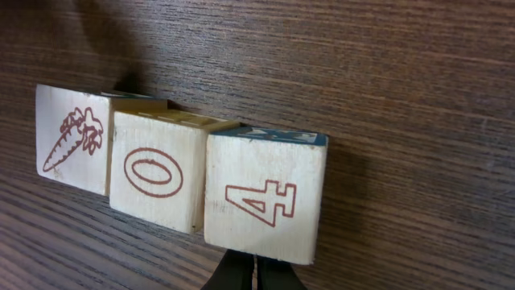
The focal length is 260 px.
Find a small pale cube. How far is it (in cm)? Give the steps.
Pixel: (74, 113)
Endpoints: (89, 191), (101, 96)
Apparent size = √((101 - 89)² + (191 - 96)²) = 96 px
Real size ≈ 3.0 cm
Depth = focal length · real size / apparent size = 260 · 3.0 / 96 = 8.1 cm
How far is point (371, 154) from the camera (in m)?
0.083
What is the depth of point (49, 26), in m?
0.112
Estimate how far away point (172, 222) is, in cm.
7.3
